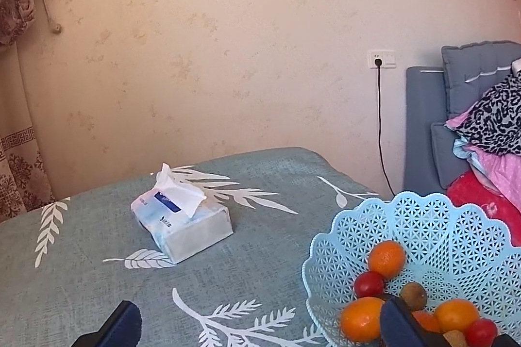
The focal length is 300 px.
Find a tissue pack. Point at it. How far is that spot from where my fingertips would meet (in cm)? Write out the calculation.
Where the fingertips would meet: pixel (259, 295), depth ≈ 13.1 cm
Tissue pack: pixel (183, 222), depth ≈ 34.0 cm
Ahead = object depth − fingertip depth = 34.0 − 13.1 = 20.9 cm
Right of the fingertips ≈ -8.8 cm
Down from the fingertips ≈ -2.9 cm
Total distance = √(ahead² + right² + down²) = √(20.9² + (-8.8)² + (-2.9)²) = 22.9 cm
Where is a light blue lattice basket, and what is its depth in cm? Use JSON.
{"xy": [461, 252], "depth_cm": 26.3}
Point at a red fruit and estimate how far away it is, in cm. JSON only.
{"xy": [369, 285], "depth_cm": 25.6}
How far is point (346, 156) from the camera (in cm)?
137.9
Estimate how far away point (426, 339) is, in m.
0.08
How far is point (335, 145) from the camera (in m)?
1.33
